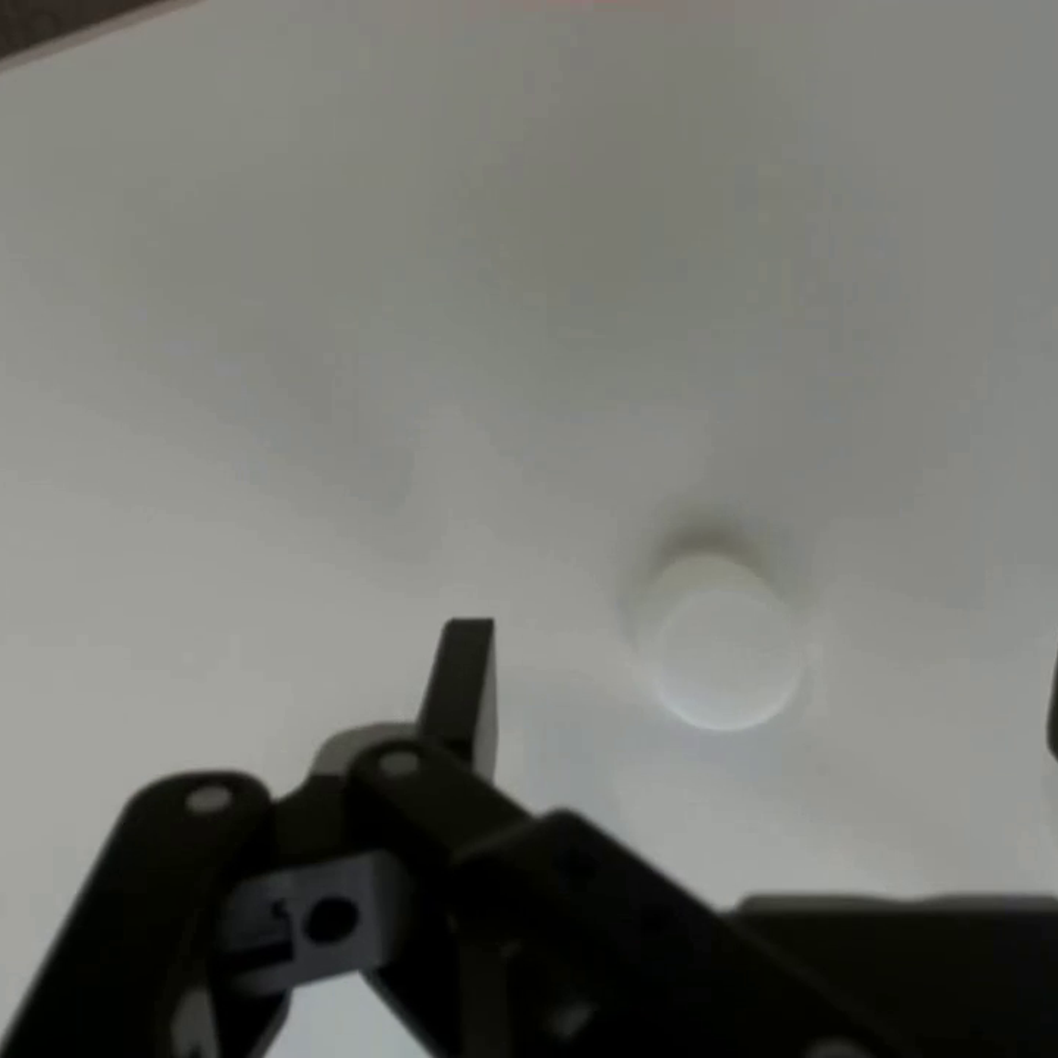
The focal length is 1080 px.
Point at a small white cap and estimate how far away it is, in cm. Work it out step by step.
Position in the image: (726, 659)
Edge pixels: (701, 552), (734, 730)
Apparent span = √((734 - 701)² + (730 - 552)²) = 181 px
Real span ≈ 3.0 cm
Distance = focal length × real span / apparent span = 1080 × 3.0 / 181 = 17.9 cm
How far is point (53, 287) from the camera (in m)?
0.171
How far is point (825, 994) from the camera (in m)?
0.075
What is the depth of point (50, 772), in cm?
18.9
